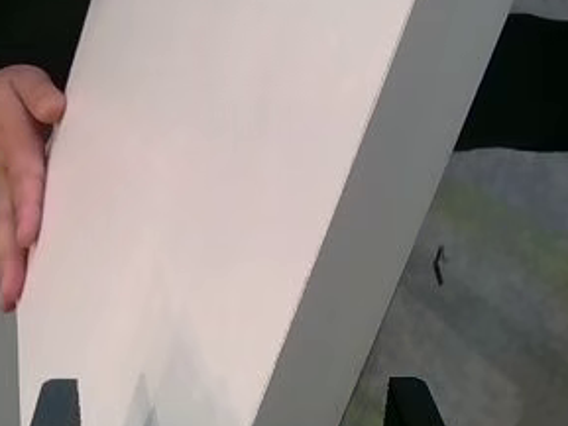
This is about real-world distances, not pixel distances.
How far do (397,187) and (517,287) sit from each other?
3.847ft

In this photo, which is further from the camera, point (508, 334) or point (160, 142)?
point (508, 334)

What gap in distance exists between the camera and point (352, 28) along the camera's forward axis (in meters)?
0.129

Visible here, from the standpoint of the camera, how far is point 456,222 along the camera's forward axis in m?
1.408

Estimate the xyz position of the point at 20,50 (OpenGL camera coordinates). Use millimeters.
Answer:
(-212, 132, -599)

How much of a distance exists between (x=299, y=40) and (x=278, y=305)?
0.051 metres

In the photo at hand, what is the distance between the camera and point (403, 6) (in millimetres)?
115

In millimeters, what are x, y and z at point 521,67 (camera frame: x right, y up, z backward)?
(246, 153, -843)

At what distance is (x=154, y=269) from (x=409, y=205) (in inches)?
3.68

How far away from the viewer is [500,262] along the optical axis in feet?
4.214

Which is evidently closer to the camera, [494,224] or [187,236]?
[187,236]

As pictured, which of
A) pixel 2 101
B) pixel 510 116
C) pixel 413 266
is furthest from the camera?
pixel 413 266

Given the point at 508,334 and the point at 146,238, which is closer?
the point at 146,238

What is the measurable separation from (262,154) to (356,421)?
145.6 centimetres

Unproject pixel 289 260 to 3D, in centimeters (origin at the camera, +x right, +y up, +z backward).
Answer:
(0.1, -0.8, -13.0)

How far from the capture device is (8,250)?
431mm

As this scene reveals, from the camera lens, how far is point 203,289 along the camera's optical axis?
0.539ft

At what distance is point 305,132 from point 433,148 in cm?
2.4

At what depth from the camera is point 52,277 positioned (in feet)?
1.117

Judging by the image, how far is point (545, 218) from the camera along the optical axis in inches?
47.98

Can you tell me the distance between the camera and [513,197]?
1.293 m

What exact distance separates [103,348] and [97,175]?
0.090m

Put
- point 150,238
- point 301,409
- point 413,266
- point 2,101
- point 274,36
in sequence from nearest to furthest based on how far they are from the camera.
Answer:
point 301,409 < point 274,36 < point 150,238 < point 2,101 < point 413,266
